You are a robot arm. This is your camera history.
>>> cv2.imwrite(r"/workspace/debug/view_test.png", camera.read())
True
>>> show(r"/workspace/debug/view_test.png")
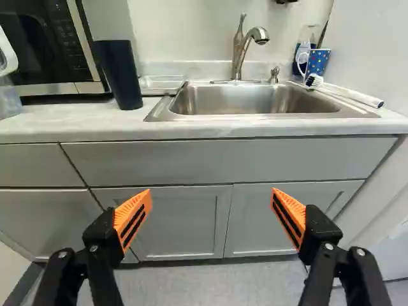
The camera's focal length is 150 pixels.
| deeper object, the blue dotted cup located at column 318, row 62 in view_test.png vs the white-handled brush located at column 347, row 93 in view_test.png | The blue dotted cup. |
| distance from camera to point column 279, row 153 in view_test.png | 16.5 in. |
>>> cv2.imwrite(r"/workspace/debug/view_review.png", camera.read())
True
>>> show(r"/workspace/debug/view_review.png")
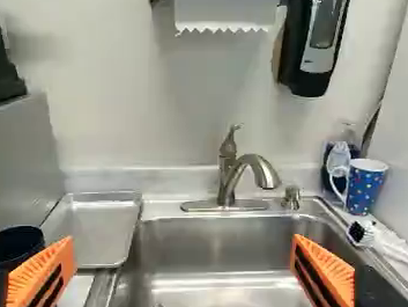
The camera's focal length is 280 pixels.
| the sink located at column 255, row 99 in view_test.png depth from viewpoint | 30.6 in. |
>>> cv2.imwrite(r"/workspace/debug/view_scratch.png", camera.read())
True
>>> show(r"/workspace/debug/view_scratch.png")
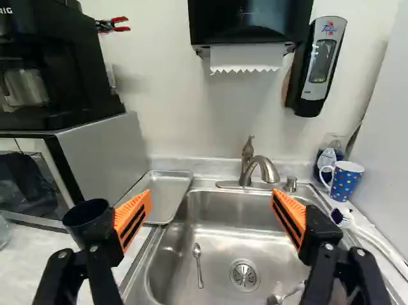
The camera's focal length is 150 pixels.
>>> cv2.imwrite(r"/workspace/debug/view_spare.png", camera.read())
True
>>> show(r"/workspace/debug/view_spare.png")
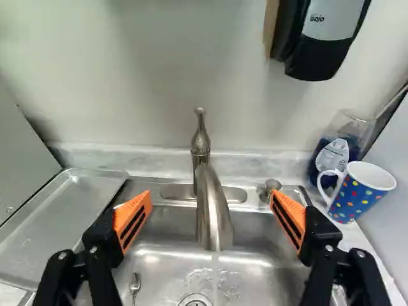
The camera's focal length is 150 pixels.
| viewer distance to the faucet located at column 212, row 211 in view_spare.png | 7.7 in. |
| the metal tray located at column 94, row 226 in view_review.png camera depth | 27.2 in. |
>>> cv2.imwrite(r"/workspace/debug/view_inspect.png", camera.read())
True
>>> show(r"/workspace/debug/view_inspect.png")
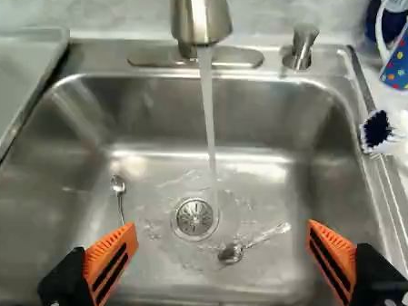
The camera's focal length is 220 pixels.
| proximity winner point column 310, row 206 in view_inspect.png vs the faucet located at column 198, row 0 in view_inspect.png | The faucet located at column 198, row 0 in view_inspect.png. |
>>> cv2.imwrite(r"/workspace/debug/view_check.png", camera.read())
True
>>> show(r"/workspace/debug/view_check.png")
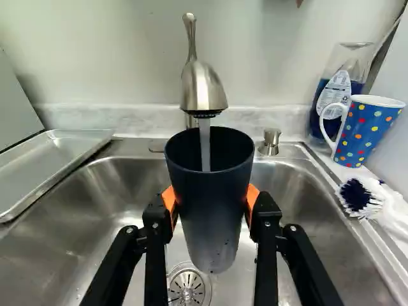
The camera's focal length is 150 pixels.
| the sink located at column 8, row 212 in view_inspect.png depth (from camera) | 13.5 in. |
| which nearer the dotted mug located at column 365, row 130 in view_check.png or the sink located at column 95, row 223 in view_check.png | The dotted mug. |
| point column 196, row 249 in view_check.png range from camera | 6.1 in. |
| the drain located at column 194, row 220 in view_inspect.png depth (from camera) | 19.6 in. |
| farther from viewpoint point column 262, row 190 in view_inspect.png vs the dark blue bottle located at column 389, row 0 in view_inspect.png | Point column 262, row 190 in view_inspect.png. |
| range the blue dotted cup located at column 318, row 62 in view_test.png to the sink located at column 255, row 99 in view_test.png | 12.2 in. |
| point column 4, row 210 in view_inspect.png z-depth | 13.3 in. |
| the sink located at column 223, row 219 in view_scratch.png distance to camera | 27.7 in. |
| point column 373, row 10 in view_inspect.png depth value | 15.0 in. |
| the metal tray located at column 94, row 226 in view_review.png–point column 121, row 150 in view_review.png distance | 9.7 in. |
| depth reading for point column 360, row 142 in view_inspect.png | 12.4 in. |
